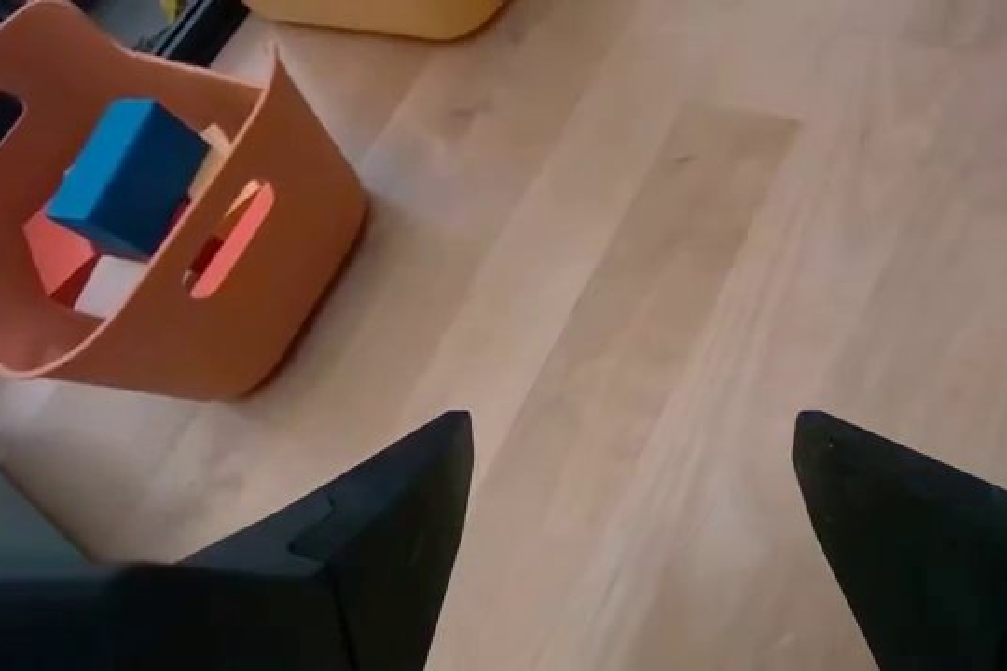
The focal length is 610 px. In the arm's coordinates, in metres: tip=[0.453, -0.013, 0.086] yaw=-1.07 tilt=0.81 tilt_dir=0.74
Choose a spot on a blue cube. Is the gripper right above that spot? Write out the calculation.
Blue cube: at (127, 179)
Spot straight below the gripper: (677, 519)
Error right in the image ~ -0.210 m
Error up in the image ~ 0.135 m
Image right, in the arm's axes = (cos(yaw), sin(yaw)) = (cos(-1.07), sin(-1.07)) = (0.480, -0.877)
Image up, in the arm's axes = (-sin(yaw), cos(yaw)) = (0.877, 0.480)
Move = error right * image right + error up * image up = -0.210 * (0.480, -0.877) + 0.135 * (0.877, 0.480) = (0.018, 0.249) m
Goal = tip + move = (0.453, -0.013) + (0.018, 0.249) = (0.471, 0.236) m
Length of the move = sqrt(0.018**2 + 0.249**2) = 0.250 m
Lined up (within 0.02 m)? 0.250 >= 0.02, so no
